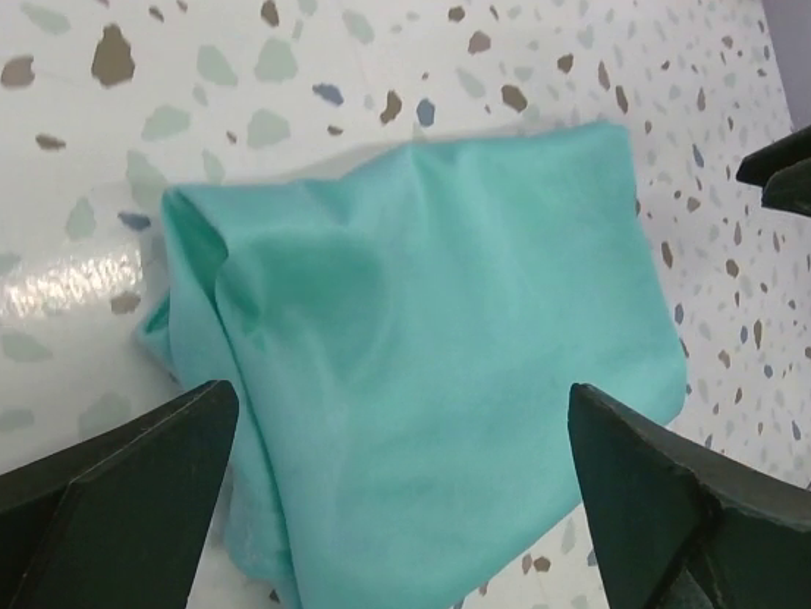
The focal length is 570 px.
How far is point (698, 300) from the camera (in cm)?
44.9
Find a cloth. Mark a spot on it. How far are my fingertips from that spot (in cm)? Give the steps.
Where the fingertips would meet: pixel (400, 395), depth ≈ 14.8 cm
Cloth: pixel (404, 314), depth ≈ 25.7 cm
Forward = object depth − fingertip depth = 25.7 − 14.8 = 10.9 cm
Right of the fingertips ≈ -0.4 cm
Down from the fingertips ≈ -1.8 cm
Straight-line distance = √(forward² + right² + down²) = √(10.9² + (-0.4)² + (-1.8)²) = 11.1 cm
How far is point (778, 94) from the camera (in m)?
0.575
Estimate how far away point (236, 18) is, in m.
0.248
